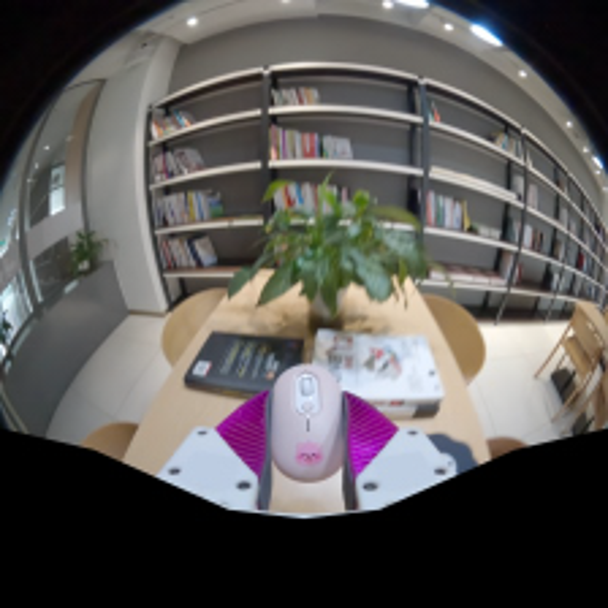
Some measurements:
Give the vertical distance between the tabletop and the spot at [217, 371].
Approximately 32 mm.
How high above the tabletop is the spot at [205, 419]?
Approximately 0 mm.
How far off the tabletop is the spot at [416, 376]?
Approximately 52 mm.
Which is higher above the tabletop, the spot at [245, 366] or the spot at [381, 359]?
The spot at [381, 359].
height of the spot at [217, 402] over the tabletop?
Approximately 0 mm.
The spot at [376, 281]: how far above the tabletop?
Approximately 220 mm.
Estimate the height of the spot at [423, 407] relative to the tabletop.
Approximately 29 mm.
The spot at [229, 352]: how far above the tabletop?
Approximately 31 mm.
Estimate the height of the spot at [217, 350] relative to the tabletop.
Approximately 31 mm.
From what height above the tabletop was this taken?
Approximately 396 mm.
